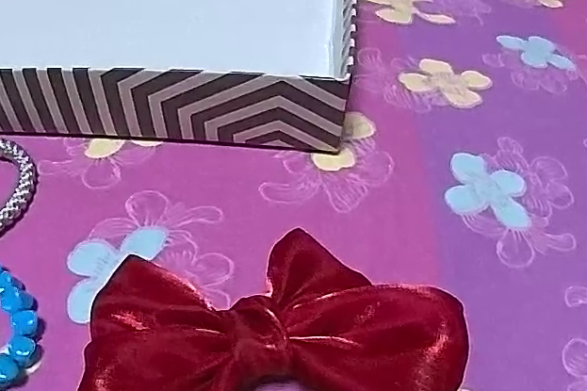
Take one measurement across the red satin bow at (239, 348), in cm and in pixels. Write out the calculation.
Real size ≈ 10.7 cm
Edges: (80, 387), (453, 297)
Size in the image = √((453 − 80)² + (387 − 297)²) = 384 px
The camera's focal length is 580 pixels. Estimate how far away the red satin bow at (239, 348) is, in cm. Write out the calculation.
Distance from the camera = focal length × real size / size in the image = 580 × 10.7 / 384 = 16.2 cm
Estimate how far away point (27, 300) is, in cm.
18.7
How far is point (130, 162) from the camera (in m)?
0.233
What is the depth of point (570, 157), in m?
0.230
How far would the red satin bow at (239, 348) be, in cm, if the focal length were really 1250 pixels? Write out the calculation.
Distance from the camera = focal length × real size / size in the image = 1250 × 10.7 / 384 = 34.8 cm
